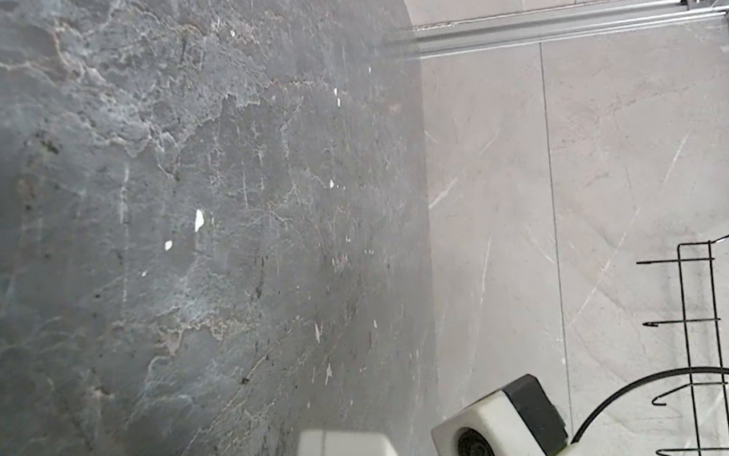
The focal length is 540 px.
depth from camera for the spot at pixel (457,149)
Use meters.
Roughly 0.818 m
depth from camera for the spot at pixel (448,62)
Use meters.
Roughly 0.826 m
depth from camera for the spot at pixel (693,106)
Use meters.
Roughly 0.748 m
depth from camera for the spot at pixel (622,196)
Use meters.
Roughly 0.764 m
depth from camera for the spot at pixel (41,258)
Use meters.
Roughly 0.099 m
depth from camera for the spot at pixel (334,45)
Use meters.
Roughly 0.307 m
